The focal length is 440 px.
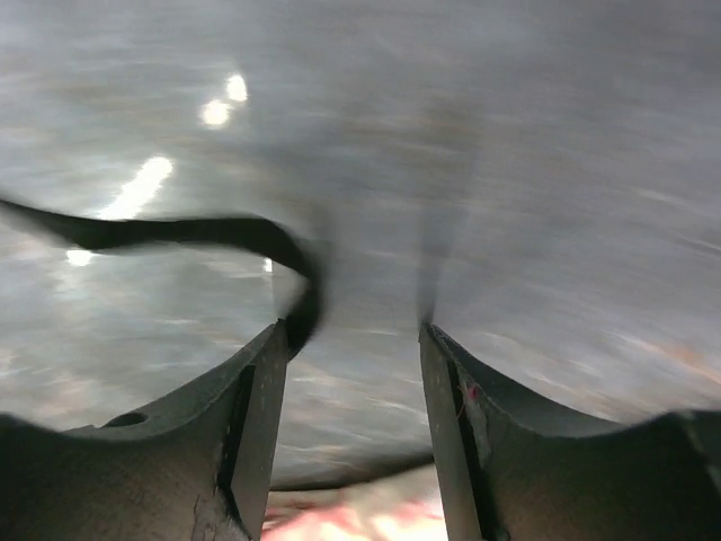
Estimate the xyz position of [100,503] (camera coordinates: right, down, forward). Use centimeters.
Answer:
(-2.8, 2.5, 4.8)

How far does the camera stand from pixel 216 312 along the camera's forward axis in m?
0.151

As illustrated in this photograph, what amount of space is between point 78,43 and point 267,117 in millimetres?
39

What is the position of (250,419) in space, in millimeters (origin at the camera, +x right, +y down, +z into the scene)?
(-24, 33, 98)

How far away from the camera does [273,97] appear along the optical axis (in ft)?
0.309

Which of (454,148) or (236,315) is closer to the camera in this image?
(454,148)

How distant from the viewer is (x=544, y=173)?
106 mm

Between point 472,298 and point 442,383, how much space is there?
39 mm

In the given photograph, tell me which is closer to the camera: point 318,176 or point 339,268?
point 318,176

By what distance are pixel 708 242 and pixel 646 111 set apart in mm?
51

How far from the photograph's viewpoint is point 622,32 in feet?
0.272

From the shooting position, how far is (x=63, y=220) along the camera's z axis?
0.400ft

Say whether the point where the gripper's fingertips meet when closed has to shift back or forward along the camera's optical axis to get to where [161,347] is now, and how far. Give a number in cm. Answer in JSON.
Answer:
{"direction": "forward", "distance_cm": 1.9}

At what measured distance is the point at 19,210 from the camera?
0.119 m

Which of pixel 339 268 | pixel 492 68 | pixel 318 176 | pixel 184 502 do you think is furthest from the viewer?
pixel 339 268

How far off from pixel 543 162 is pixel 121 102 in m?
0.097

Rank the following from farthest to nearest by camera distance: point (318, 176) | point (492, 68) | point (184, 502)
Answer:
point (318, 176) → point (492, 68) → point (184, 502)

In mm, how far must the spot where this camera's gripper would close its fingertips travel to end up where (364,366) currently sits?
30

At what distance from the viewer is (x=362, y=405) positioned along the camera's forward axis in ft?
0.650

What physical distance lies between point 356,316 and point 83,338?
105 mm

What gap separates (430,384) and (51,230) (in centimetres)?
11.8

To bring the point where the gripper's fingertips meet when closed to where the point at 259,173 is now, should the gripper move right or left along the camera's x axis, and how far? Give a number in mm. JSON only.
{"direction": "left", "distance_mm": 22}

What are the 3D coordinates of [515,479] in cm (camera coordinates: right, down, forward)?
(2.2, 2.9, 6.1)

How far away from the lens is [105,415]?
21.5cm

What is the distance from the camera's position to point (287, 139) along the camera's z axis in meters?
0.102

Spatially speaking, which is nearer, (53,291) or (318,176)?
(318,176)

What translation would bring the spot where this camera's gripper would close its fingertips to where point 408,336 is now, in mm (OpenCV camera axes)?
(20, 2, 9)
